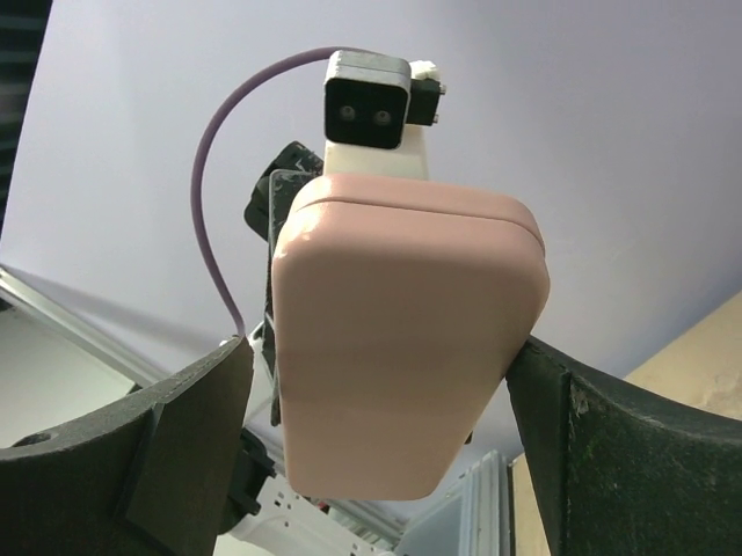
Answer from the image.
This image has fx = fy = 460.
The estimated width of the case near <400, 336> is 0.07 metres.
